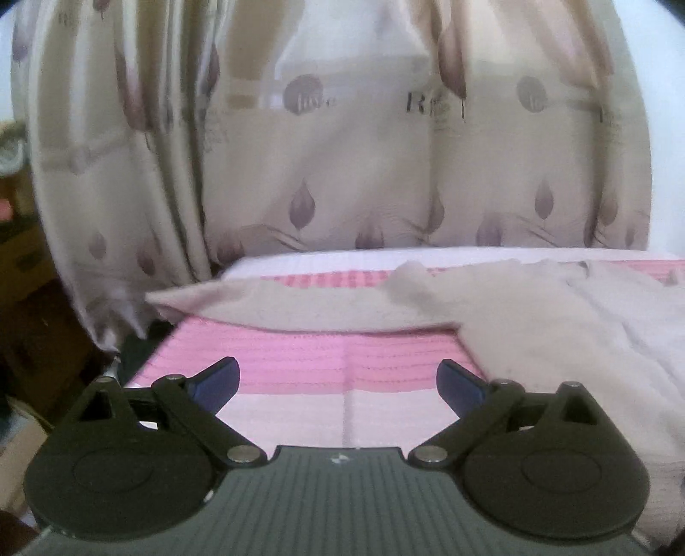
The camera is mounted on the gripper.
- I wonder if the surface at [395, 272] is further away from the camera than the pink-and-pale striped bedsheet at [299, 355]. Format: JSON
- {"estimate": true}
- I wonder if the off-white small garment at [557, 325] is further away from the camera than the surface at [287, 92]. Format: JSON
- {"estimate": false}
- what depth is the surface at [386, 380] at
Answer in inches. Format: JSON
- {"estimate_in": 11.2}
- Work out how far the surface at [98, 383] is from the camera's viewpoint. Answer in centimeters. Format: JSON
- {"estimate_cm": 7.9}
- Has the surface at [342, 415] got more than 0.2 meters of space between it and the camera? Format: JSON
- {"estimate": true}
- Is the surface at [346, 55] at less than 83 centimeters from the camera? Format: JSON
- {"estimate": true}
